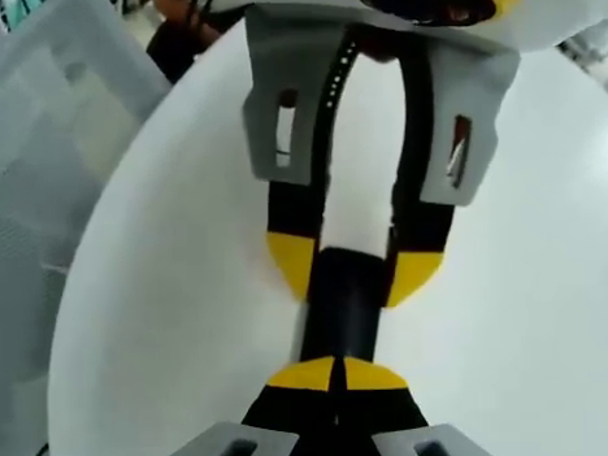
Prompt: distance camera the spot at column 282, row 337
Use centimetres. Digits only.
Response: 14.4

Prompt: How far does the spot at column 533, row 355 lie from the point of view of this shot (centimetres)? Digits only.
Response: 12.9

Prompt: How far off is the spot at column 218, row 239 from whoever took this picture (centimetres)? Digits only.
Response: 16.3

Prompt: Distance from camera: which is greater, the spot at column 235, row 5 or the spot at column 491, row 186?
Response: spot at column 235, row 5

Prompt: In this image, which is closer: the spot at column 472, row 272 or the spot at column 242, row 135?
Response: spot at column 472, row 272

